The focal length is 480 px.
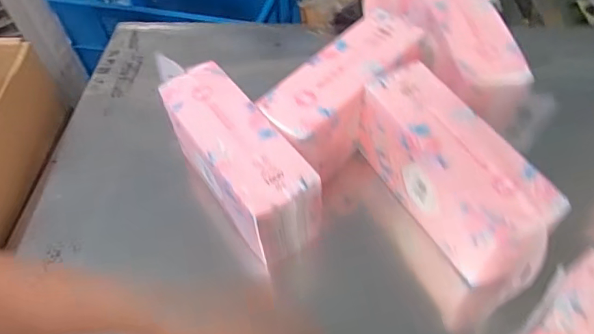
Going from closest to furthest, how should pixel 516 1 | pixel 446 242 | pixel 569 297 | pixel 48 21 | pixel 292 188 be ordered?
pixel 569 297 → pixel 292 188 → pixel 446 242 → pixel 48 21 → pixel 516 1

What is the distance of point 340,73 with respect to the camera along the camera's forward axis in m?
0.615

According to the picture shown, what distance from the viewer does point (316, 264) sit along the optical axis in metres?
0.803

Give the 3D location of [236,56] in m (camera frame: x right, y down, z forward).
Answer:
(-0.111, -0.203, 0.881)

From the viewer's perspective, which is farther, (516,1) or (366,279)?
(516,1)

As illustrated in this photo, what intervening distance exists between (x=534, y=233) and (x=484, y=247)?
2.03 inches

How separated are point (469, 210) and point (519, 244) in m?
0.060

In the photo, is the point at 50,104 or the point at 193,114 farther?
the point at 50,104

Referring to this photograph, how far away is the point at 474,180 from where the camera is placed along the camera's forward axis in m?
0.518

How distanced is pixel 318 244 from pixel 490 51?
1.330ft

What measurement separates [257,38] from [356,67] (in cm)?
31.7

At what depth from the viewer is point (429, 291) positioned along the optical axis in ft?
2.324

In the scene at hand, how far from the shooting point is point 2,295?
35.4 cm

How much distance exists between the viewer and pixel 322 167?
2.095ft

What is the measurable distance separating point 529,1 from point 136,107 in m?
1.550

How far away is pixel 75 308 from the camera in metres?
0.372

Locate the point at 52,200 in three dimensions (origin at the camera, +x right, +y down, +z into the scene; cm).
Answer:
(-35.3, 4.8, 68.9)

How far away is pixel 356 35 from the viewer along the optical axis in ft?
2.156

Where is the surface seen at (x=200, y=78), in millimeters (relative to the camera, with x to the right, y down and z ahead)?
(-126, -115, 625)

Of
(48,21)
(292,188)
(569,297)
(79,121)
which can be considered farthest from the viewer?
(48,21)

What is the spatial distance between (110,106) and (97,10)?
874mm

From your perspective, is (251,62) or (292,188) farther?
(251,62)

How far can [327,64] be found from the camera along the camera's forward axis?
2.049 ft
